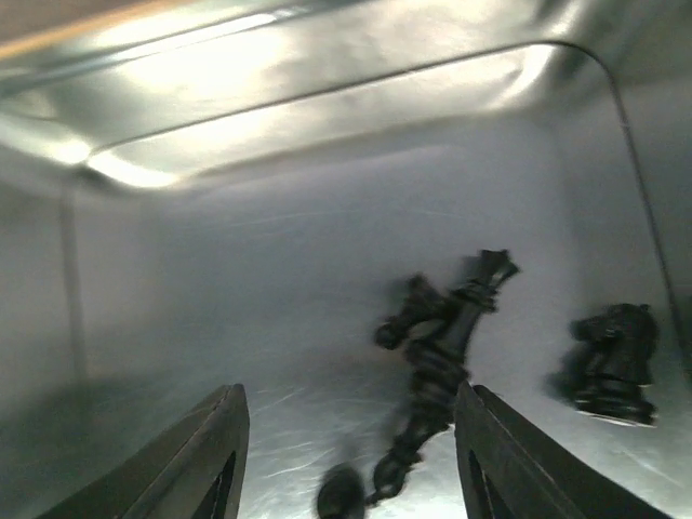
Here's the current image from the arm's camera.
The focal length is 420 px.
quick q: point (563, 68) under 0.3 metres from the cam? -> yes
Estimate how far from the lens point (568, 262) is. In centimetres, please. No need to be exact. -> 12 centimetres
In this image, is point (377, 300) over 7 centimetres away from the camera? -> yes
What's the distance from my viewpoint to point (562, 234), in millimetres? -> 124 millimetres
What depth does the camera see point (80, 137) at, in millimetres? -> 133 millimetres
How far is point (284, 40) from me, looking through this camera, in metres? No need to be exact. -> 0.11 metres
